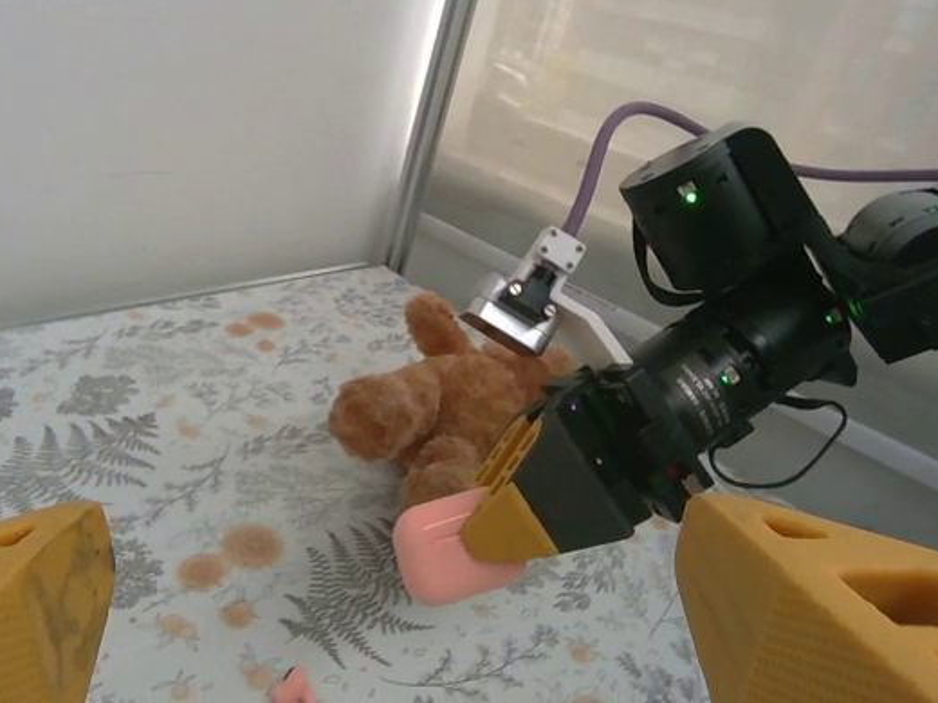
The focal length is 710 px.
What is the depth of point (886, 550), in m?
0.075
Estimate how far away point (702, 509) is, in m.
0.088
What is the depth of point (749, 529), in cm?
8.0
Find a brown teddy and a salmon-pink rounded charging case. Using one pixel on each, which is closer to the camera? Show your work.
Brown teddy: at (433, 415), depth ~ 54.8 cm
Salmon-pink rounded charging case: at (442, 572), depth ~ 31.6 cm
Compare the depths: 31.6 < 54.8
Closer: salmon-pink rounded charging case
